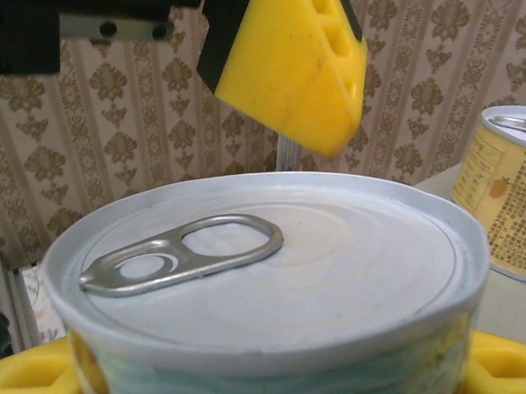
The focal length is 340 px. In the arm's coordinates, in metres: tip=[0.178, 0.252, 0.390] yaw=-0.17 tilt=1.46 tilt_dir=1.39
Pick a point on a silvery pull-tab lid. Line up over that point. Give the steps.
Silvery pull-tab lid: pixel (149, 259)
Spot straight below the gripper: (274, 336)
Offset right in the image: about -0.031 m
Offset up in the image: about 0.002 m
Image right, in the arm's axes = (cos(yaw), sin(yaw)) = (cos(-0.17), sin(-0.17)) = (0.986, -0.169)
Image up, in the arm's axes = (-sin(yaw), cos(yaw)) = (0.169, 0.986)
Move = offset right * image right + offset up * image up = -0.031 * (0.986, -0.169) + 0.002 * (0.169, 0.986) = (-0.030, 0.007) m
Goal = tip + move = (0.178, 0.252) + (-0.030, 0.007) = (0.148, 0.259) m
Distance to move = sqrt((-0.030)^2 + 0.007^2) = 0.031 m
Lined up to begin with (within 0.02 m)? 0.031 >= 0.02, so no
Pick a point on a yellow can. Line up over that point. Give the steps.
Yellow can: pixel (499, 185)
Spot straight below the gripper: (274, 336)
Offset right in the image: about 0.102 m
Offset up in the image: about 0.071 m
Image right, in the arm's axes = (cos(yaw), sin(yaw)) = (cos(-0.17), sin(-0.17)) = (0.986, -0.169)
Image up, in the arm's axes = (-sin(yaw), cos(yaw)) = (0.169, 0.986)
Move = offset right * image right + offset up * image up = 0.102 * (0.986, -0.169) + 0.071 * (0.169, 0.986) = (0.113, 0.053) m
Goal = tip + move = (0.178, 0.252) + (0.113, 0.053) = (0.291, 0.305) m
Distance to move = sqrt(0.113^2 + 0.053^2) = 0.125 m
Lined up to begin with (within 0.02 m)? 0.125 >= 0.02, so no
